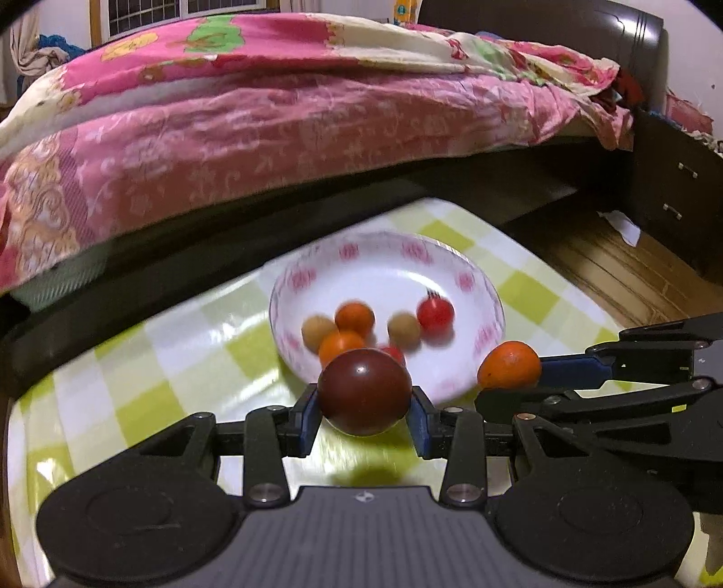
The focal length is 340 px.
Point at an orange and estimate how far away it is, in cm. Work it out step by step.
Position in the image: (347, 339)
Edge pixels: (318, 355), (358, 334)
Apparent size = √((358 - 318)² + (355 - 334)²) = 45 px
Real size ≈ 3.0 cm
Distance = focal length × real size / apparent size = 340 × 3.0 / 45 = 22.7 cm
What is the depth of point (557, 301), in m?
0.300
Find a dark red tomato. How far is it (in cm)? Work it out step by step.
Position in the image: (435, 311)
Edge pixels: (424, 333), (445, 298)
Apparent size = √((445 - 424)² + (333 - 298)²) = 41 px
Real size ≈ 3.2 cm
Distance = focal length × real size / apparent size = 340 × 3.2 / 41 = 26.5 cm
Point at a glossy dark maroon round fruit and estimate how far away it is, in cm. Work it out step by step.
Position in the image: (365, 388)
Edge pixels: (332, 424), (396, 360)
Apparent size = √((396 - 332)² + (424 - 360)²) = 91 px
Real size ≈ 3.6 cm
Distance = focal length × real size / apparent size = 340 × 3.6 / 91 = 13.5 cm
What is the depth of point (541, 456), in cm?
7.0
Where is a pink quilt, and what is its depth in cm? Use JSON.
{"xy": [174, 119], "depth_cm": 21.6}
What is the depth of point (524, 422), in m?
0.089
